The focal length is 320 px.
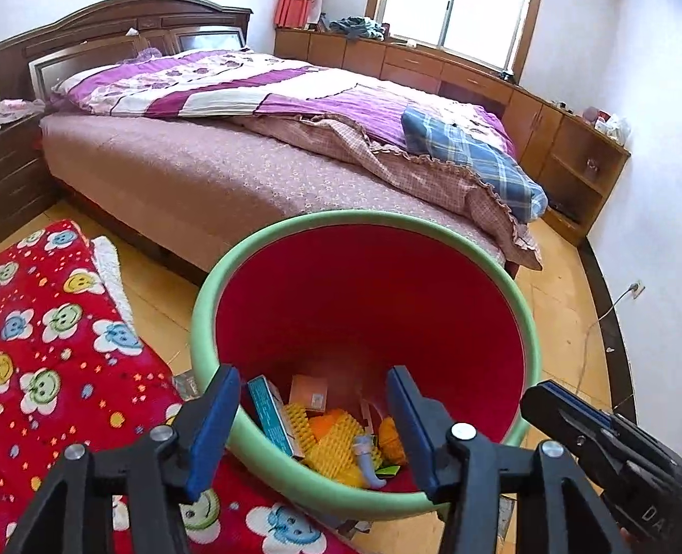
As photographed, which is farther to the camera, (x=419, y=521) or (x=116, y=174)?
(x=116, y=174)

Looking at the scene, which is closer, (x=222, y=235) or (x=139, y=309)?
(x=222, y=235)

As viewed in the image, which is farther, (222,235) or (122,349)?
(222,235)

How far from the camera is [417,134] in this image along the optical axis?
561 mm

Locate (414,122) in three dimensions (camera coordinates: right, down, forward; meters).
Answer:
(0.149, -0.305, 0.565)

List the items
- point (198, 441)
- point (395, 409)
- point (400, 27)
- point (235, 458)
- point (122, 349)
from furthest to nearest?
point (400, 27)
point (122, 349)
point (235, 458)
point (395, 409)
point (198, 441)

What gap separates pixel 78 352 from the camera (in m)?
0.148

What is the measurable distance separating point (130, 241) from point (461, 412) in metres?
1.122

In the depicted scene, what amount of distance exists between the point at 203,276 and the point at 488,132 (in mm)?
1239

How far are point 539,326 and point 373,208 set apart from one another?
1.007 m

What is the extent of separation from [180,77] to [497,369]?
1.684m

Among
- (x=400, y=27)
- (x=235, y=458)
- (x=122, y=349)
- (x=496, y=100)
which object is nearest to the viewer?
(x=235, y=458)

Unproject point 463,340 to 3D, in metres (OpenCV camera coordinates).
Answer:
(0.117, 0.059, 0.280)

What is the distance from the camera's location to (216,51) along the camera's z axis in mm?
1626

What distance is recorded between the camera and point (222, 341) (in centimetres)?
19.1

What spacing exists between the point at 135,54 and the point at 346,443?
2177 millimetres

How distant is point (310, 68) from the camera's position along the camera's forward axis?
67.71 inches

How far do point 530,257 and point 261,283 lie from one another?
493mm

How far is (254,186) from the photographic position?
58.1 cm

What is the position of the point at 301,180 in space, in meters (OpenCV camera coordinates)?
(-0.076, -0.188, 0.594)

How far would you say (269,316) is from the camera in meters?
0.279

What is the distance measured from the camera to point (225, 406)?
0.302 feet

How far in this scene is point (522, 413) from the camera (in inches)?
5.03
